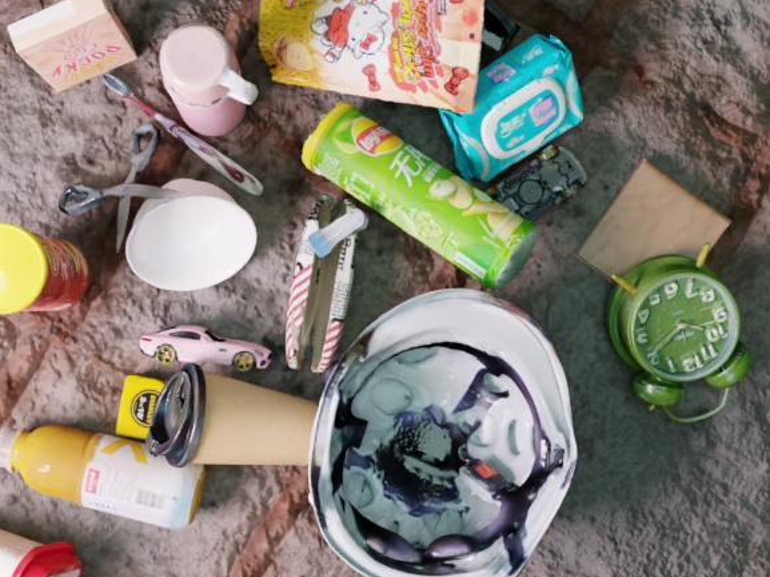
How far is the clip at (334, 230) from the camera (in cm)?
109.2
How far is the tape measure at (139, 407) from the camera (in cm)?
113.8
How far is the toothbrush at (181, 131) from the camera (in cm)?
115.6
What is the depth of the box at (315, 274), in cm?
112.9
